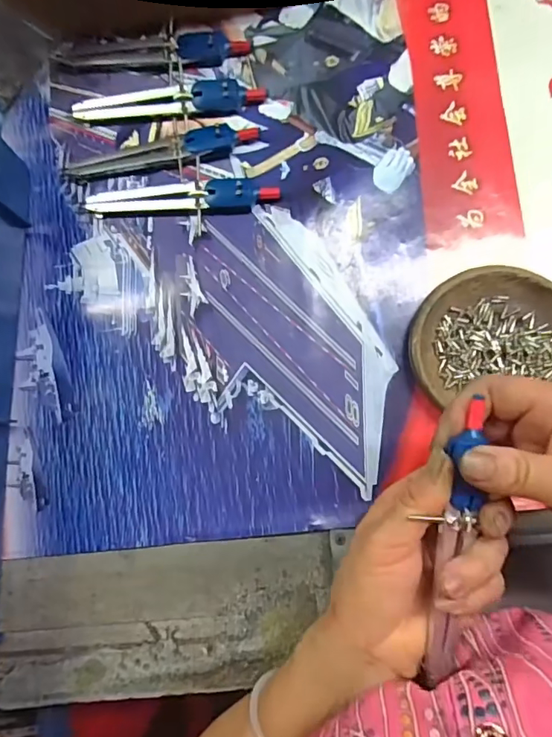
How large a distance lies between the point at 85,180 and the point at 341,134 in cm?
20.0

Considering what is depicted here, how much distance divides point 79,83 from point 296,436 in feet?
1.061

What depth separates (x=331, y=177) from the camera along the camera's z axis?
14.36 inches

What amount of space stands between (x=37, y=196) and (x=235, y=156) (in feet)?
0.516

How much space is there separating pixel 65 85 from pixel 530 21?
0.361 m

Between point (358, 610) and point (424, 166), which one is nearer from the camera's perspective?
point (358, 610)

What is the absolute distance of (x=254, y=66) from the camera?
37.8 cm

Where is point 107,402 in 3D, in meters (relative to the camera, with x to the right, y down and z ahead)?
(-0.125, 0.025, 0.361)

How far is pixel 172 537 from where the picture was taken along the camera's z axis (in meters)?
0.346

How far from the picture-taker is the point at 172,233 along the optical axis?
1.220 feet

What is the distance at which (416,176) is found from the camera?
1.193 ft

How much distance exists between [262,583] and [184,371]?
0.161 m

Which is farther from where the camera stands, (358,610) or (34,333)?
(34,333)

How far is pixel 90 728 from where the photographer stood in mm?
554

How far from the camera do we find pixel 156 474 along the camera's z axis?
1.162 feet

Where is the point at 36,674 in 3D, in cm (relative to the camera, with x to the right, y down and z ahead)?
(-16.9, 21.6, 34.4)

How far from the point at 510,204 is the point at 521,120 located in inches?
2.59

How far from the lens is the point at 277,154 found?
371 mm

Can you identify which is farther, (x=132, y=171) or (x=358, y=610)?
(x=132, y=171)

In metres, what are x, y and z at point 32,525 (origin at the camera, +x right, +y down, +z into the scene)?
(-0.177, 0.114, 0.353)

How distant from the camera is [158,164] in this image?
0.377 m
